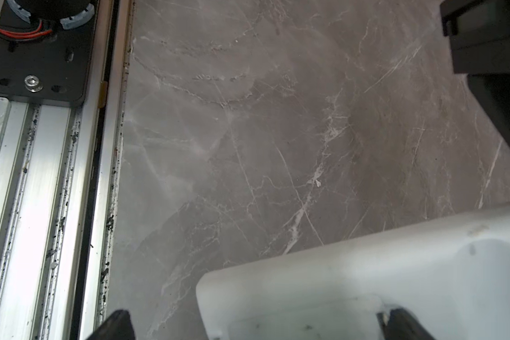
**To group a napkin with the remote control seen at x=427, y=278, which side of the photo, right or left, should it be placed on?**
right

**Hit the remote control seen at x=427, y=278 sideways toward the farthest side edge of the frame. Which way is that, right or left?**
left

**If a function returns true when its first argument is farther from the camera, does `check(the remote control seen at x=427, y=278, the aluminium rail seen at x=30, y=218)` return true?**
no

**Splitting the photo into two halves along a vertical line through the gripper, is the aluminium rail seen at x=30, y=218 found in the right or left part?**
left

